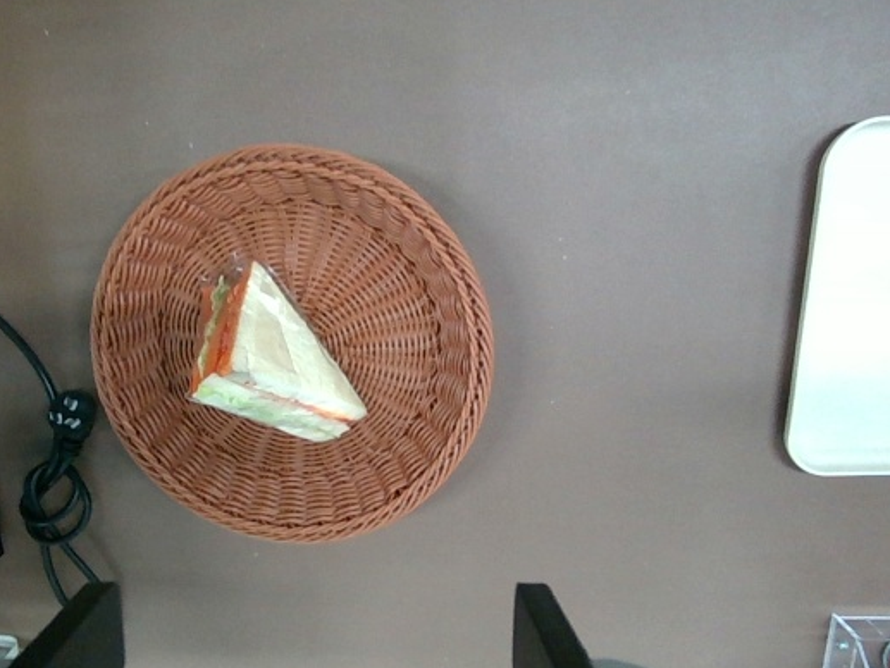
To find the sandwich at pixel (271, 362) in a copy of this photo flipped top-to-bottom, should you look on the left or right? -> left
Sweeping your eyes across from the left edge, would the sandwich at pixel (271, 362) be seen before or after the midpoint? -> before
